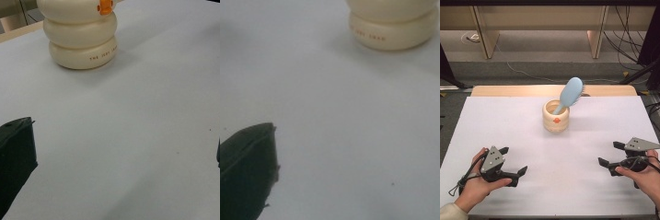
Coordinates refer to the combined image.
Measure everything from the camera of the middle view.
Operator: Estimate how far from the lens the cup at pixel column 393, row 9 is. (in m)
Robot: 0.249 m
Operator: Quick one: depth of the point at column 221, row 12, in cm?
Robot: 44.3 cm
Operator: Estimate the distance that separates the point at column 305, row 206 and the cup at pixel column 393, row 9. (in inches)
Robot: 7.6 in
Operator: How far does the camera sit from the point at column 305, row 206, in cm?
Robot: 17.4 cm
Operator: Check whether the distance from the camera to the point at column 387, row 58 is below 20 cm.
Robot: no
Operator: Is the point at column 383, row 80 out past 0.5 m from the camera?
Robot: no
